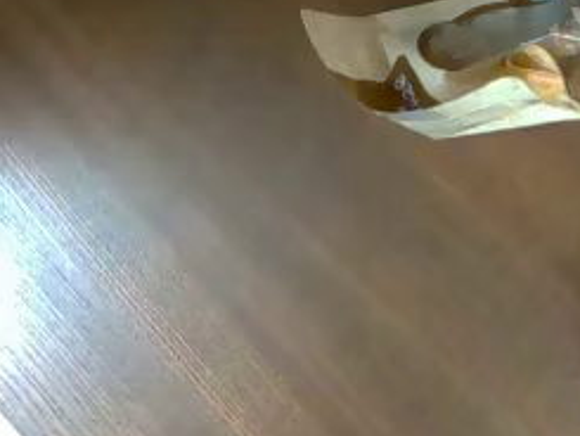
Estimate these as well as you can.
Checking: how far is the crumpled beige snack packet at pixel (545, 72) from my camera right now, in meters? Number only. 0.363
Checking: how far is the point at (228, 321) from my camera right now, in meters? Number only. 0.464
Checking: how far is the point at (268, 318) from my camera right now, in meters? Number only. 0.457
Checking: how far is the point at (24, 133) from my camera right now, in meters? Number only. 0.507
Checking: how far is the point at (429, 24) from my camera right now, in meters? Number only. 0.421
